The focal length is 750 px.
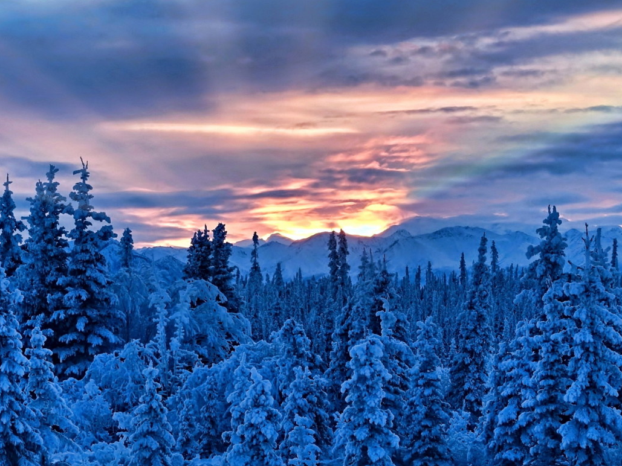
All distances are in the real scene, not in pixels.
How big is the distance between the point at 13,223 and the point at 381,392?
1219 inches

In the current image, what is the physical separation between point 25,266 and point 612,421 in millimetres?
32779

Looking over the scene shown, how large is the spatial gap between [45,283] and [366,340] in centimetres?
2811

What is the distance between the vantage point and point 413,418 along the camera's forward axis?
33166mm

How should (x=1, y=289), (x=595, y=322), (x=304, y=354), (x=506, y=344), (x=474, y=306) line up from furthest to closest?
(x=474, y=306), (x=304, y=354), (x=506, y=344), (x=595, y=322), (x=1, y=289)

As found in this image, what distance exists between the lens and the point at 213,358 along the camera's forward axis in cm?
4886

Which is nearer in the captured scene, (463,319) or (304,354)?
(304,354)

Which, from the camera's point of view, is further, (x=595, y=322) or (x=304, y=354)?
(x=304, y=354)

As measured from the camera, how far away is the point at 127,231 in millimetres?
67499

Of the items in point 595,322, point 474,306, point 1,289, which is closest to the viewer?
point 1,289

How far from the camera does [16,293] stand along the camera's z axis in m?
21.1

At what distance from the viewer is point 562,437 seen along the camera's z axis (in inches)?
1020

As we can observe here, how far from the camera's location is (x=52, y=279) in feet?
144

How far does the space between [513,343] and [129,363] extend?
67.8 feet

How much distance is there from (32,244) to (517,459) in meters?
29.3

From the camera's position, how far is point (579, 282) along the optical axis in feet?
86.2

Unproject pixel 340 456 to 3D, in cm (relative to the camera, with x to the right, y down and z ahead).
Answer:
(138, 1068, 3592)

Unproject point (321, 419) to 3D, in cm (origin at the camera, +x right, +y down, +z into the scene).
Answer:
(53, 929, 3740)

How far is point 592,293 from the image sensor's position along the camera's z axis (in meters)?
26.1

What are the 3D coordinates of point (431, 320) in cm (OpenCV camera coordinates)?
(582, 425, 3688)

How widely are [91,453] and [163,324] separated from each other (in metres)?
13.9

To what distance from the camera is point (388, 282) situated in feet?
131

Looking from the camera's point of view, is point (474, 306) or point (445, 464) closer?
point (445, 464)
